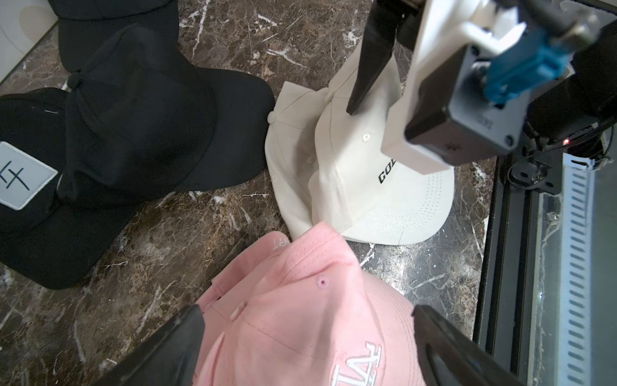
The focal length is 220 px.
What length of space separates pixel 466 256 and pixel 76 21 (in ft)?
2.060

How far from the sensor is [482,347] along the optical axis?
25.3 cm

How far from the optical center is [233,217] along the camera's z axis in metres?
0.274

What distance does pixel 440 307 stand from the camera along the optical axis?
0.858 feet

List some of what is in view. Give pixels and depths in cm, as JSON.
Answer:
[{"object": "pink cap", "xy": [287, 267], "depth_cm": 15.0}]

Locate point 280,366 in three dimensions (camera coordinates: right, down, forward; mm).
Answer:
(-16, 93, 125)

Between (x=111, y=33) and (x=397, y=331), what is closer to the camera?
(x=397, y=331)

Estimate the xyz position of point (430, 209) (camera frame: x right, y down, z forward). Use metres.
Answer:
(0.158, 0.020, 0.283)

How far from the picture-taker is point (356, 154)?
20.4 cm

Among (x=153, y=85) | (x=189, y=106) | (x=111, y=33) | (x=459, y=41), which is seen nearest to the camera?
(x=459, y=41)

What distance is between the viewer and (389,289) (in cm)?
22.5

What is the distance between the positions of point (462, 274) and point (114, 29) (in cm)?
57.6

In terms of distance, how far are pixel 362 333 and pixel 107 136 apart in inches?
10.15

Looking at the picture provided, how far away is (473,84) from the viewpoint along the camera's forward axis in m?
0.086

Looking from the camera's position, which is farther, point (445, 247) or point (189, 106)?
point (445, 247)

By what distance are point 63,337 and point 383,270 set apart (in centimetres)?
36.2

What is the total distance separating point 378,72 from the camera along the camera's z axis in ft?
0.507

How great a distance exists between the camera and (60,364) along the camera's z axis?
22.4 centimetres
